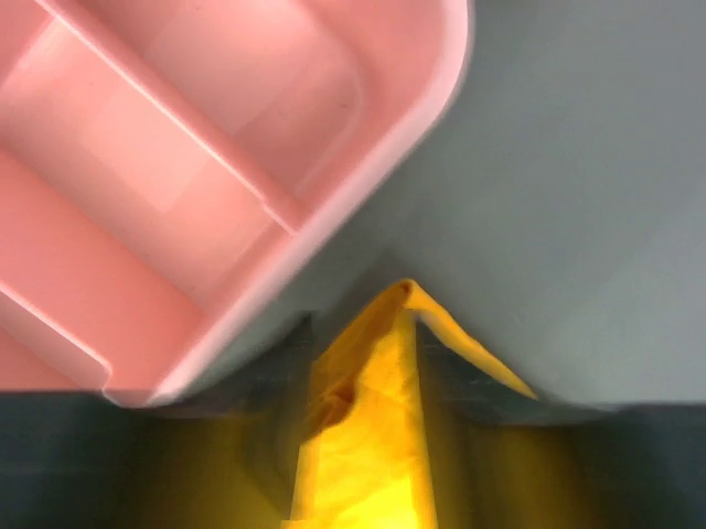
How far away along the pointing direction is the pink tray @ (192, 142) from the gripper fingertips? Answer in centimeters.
5.9 cm forward.
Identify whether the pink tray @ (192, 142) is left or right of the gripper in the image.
Left.
